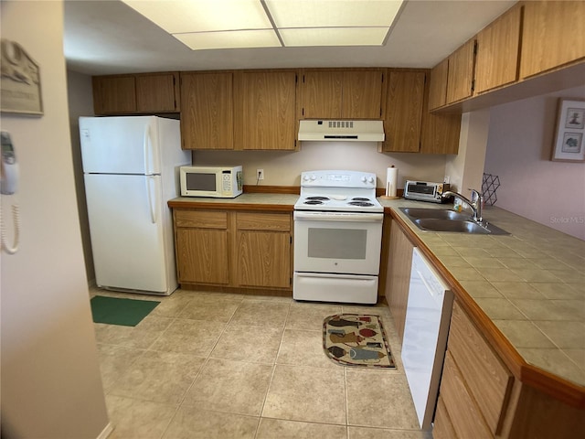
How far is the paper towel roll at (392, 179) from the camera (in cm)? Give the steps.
Edge pixels: (392, 165), (390, 197)
Actual size: about 32.4 cm
Size in the image = sqrt((392 - 390)^2 + (197 - 165)^2) = 32 px
Focal length: about 320 px
Distance = focal length * actual size / size in the image = 320 * 32.4 / 32 = 324.0 cm
